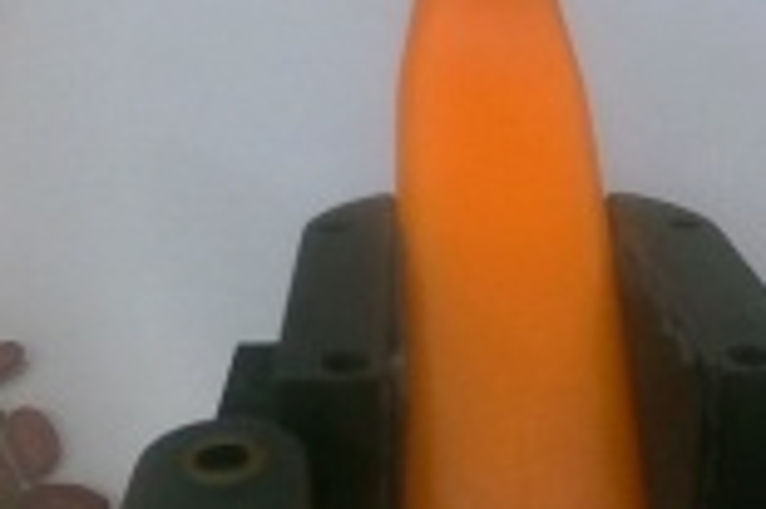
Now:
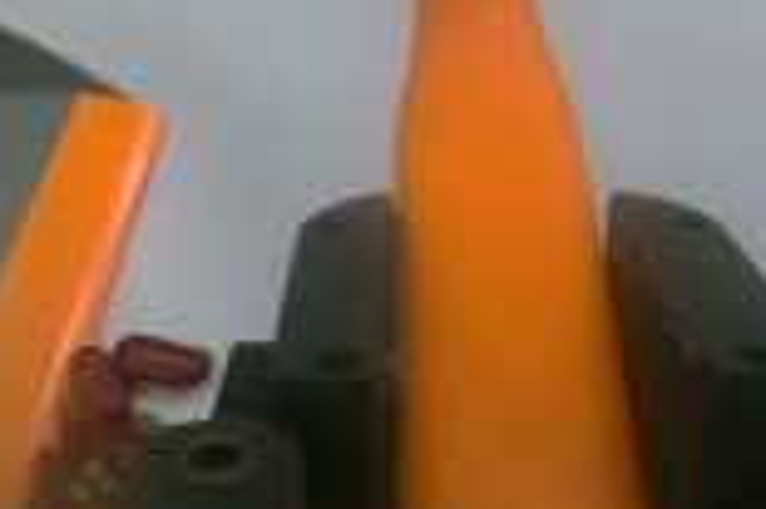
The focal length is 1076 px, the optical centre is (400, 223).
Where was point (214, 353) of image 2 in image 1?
[27, 350]
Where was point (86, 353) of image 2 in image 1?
out of view
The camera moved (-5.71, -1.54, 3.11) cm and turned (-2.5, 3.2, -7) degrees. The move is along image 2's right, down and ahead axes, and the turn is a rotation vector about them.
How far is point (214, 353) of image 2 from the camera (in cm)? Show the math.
Same point in image 1: (27, 350)
Lens distortion: small
Without the rotation = (27, 350) rotated by (2.5, -3.2, 7) degrees = (-50, 254)
Disparity in x = -50 - 214 = -264 px
Pixels from centre = -50 - 400 = -450 px
Depth = (focal length * move right - pixels from centre * move ahead) / disparity = (1076 * (-5.71) - (-450) * 3.11) / (-264) = (-6143.96 - (-1399.5)) / (-264) = -4744.46 / (-264) = 18.0 cm
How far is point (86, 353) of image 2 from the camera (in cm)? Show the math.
Same point in image 1: out of view, so can't triangulate
Estimated depth ≈ 17.8 cm
